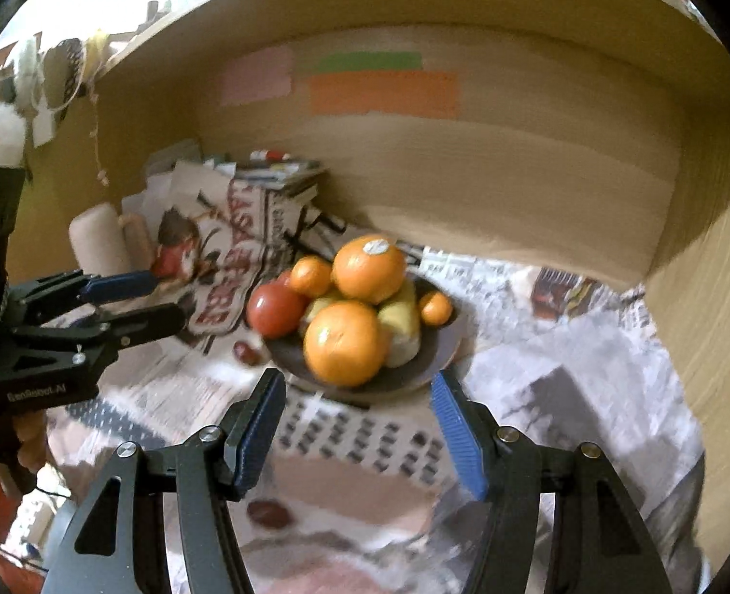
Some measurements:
Given point column 140, row 277 and point column 576, row 332, return the one closer to the camera. Answer: Should be point column 140, row 277.
Tell me the distance from the viewpoint to point column 147, row 332. (in inches) Answer: Close to 4.7 in.
Where along the depth axis is point column 253, row 432, counting from the camera? (in inches) Answer: 3.1 in or so.
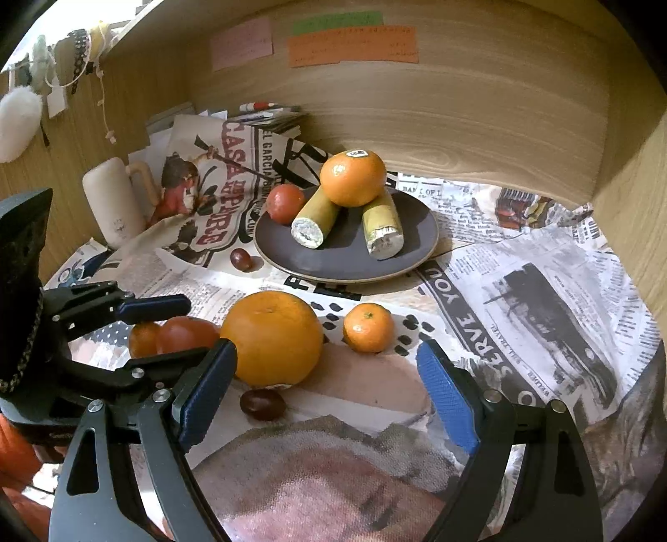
Given point column 297, row 65 and point column 505, row 95, return the one closer to the camera. Answer: Should be point column 505, row 95.
Tell me the distance from the viewpoint to point column 335, row 233. (in inches) Answer: Close to 10.7 in.
Where along the depth axis is point column 472, row 121, counting from the camera? (in inches) Answer: 10.7 in or so.
